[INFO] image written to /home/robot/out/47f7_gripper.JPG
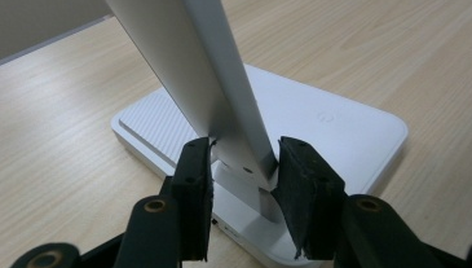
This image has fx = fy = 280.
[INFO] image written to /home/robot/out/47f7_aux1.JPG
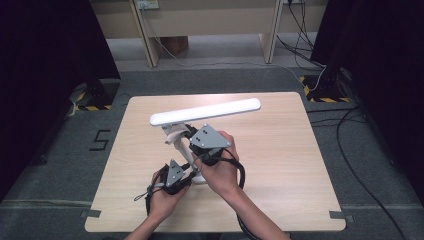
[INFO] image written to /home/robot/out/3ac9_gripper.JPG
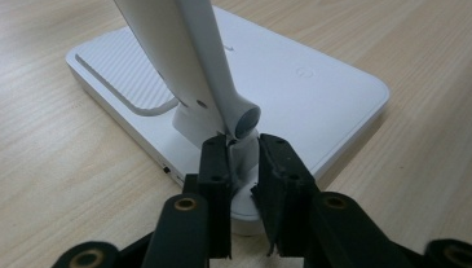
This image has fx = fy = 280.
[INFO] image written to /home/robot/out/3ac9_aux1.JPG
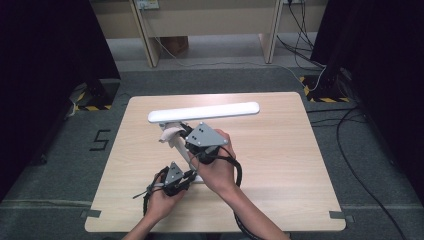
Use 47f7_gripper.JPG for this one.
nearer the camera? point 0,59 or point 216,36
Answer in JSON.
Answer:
{"answer": "point 216,36"}
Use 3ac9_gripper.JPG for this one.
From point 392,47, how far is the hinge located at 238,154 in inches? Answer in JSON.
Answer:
{"answer_in": 6.7}
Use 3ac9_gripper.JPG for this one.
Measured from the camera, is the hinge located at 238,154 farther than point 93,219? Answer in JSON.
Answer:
{"answer": false}
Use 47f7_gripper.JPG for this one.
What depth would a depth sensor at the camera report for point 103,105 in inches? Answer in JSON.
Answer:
{"answer_in": 10.0}
